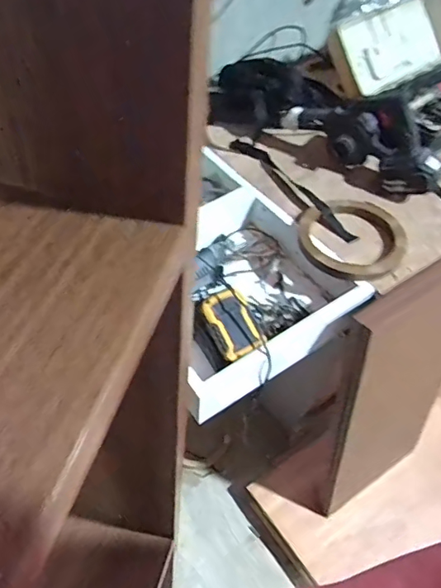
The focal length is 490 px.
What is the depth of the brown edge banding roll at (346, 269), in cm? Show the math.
Edges: (297, 240), (407, 240)
True size ~ 21.2 cm
Apparent size = 407 - 297 = 110 px
Depth = focal length * true size / apparent size = 490 * 21.2 / 110 = 94.4 cm
